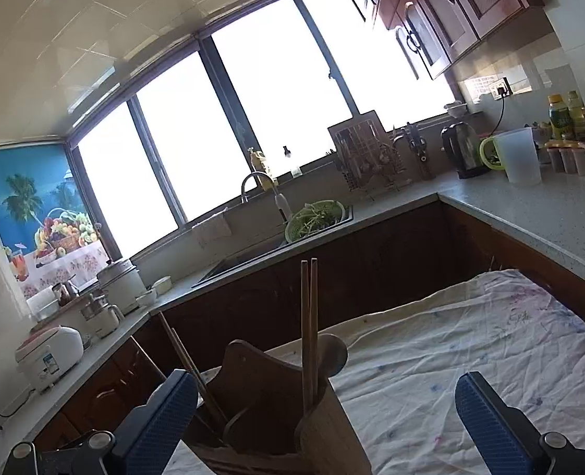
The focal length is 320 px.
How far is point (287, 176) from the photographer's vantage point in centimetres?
186.0

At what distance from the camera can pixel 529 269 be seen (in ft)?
1.699

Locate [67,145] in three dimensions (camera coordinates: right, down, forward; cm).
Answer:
(-186.0, -82.1, 210.1)

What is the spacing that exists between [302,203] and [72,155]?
1972mm

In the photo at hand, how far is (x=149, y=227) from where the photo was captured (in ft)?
7.259

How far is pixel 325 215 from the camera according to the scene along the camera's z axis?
1.484 m

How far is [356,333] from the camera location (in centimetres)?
51.2

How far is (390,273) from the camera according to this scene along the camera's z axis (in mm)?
1228

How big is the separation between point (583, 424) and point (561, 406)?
0.036 metres

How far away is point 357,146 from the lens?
4.948 feet

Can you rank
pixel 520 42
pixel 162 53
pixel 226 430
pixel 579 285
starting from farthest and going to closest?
pixel 162 53 > pixel 520 42 > pixel 579 285 > pixel 226 430

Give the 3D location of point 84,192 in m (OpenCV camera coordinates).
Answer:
(-1.662, -0.409, 2.169)

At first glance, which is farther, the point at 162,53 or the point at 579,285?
the point at 162,53

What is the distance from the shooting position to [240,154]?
78.84 inches

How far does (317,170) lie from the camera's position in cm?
173.8

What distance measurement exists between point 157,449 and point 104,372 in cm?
132.3

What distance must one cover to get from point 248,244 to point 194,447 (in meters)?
1.643

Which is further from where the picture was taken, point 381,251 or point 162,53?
point 162,53

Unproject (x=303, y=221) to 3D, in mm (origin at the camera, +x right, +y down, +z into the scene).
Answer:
(51, -77, 1560)

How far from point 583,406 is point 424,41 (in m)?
1.506

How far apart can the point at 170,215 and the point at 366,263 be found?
4.942 feet

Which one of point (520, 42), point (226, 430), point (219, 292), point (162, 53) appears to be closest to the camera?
point (226, 430)

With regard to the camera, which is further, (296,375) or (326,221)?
(326,221)
